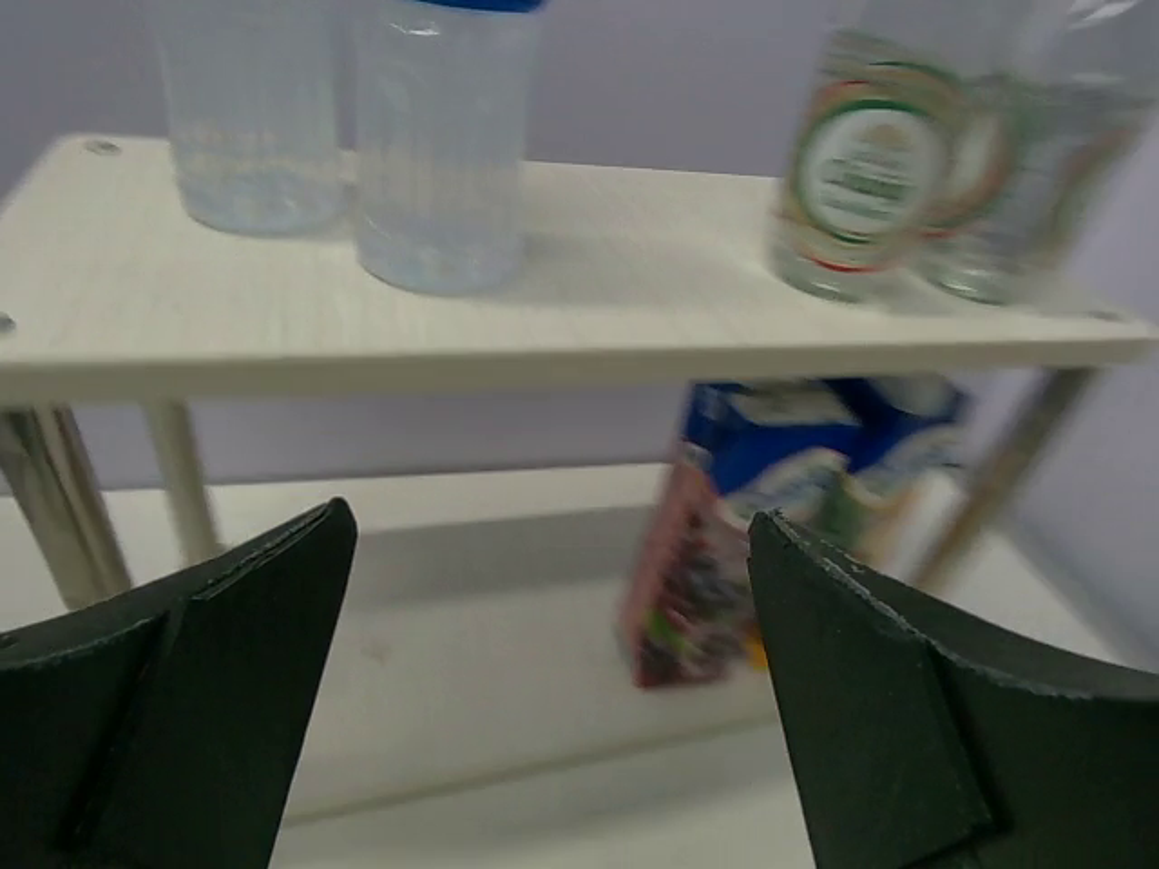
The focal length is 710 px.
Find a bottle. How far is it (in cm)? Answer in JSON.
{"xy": [247, 64], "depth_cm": 23.5}
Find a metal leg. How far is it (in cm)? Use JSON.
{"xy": [46, 466], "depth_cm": 22.2}
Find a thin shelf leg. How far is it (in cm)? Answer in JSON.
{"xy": [171, 424], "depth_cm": 40.2}
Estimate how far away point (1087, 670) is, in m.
0.069
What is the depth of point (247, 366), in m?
0.211
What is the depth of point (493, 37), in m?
0.204
